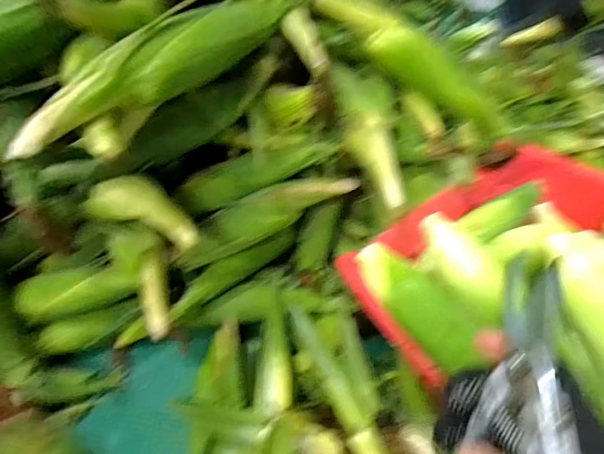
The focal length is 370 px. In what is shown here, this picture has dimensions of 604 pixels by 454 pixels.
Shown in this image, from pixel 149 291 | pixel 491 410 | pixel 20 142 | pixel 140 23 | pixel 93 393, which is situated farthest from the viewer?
pixel 93 393

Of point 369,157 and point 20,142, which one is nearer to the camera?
point 20,142

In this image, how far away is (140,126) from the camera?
427 mm

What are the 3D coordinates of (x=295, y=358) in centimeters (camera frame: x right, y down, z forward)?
(-0.8, 18.3, 53.0)

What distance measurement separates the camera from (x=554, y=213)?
612mm

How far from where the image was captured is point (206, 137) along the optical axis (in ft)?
1.649

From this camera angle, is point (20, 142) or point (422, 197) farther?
point (422, 197)

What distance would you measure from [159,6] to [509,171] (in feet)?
1.894

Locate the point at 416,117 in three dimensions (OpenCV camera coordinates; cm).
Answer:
(17.4, -16.6, 55.4)

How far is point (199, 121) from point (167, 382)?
428 millimetres

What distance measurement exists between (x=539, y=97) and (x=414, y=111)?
381 millimetres

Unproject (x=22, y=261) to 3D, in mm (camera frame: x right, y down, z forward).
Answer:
(-427, 52, 595)

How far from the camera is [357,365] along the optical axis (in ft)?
1.615

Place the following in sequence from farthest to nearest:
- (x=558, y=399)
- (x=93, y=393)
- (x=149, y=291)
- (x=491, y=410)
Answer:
(x=93, y=393)
(x=149, y=291)
(x=491, y=410)
(x=558, y=399)

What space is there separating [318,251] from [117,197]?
30.9 centimetres

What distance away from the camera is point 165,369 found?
0.637 meters

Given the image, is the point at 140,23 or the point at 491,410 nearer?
the point at 491,410

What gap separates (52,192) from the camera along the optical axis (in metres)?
0.477

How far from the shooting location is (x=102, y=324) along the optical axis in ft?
2.076

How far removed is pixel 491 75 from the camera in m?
0.821

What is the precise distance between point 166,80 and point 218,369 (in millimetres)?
384

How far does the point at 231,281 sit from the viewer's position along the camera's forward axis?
0.585 meters

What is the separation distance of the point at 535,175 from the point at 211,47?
54.8 centimetres
